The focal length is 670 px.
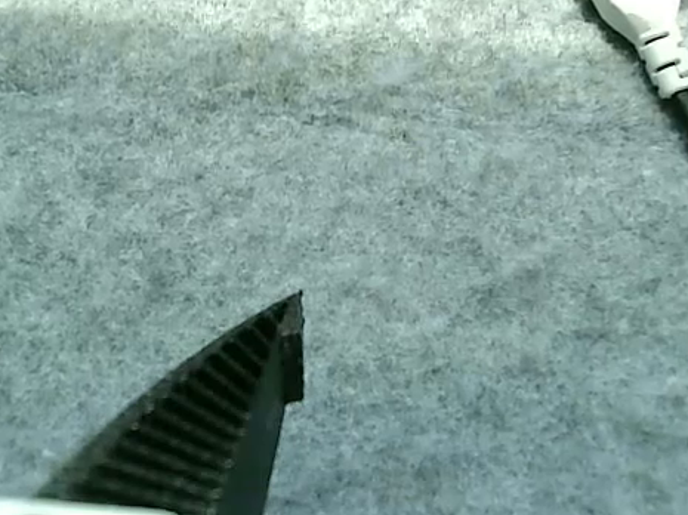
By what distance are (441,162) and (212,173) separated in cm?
5.7

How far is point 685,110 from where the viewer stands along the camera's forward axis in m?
0.158

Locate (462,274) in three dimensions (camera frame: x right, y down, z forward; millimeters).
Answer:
(28, 4, 156)

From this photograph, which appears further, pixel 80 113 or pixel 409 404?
pixel 80 113

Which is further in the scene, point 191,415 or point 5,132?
point 5,132

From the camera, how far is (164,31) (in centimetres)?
17.5

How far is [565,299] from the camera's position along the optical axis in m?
0.153

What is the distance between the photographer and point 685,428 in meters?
0.146

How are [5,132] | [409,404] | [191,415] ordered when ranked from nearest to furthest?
1. [191,415]
2. [409,404]
3. [5,132]

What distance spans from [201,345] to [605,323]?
9.2 cm

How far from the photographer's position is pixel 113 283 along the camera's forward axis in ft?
0.526

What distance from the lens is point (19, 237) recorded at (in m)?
0.165

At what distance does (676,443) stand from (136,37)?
0.532 ft

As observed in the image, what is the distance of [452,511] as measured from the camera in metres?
0.145

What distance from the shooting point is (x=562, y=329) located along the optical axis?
15.2cm

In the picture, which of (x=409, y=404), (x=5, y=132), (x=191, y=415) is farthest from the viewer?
(x=5, y=132)

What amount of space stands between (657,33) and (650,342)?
73 mm

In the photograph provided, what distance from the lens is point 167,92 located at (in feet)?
0.561

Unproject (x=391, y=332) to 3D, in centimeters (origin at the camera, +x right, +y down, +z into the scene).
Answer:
(1.1, 1.7, 15.4)

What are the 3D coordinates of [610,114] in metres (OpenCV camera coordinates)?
(0.065, -0.035, 0.163)

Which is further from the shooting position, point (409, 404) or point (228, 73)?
point (228, 73)

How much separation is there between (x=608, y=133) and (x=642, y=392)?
6.1cm

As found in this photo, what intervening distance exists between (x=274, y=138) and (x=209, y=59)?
1.13 inches
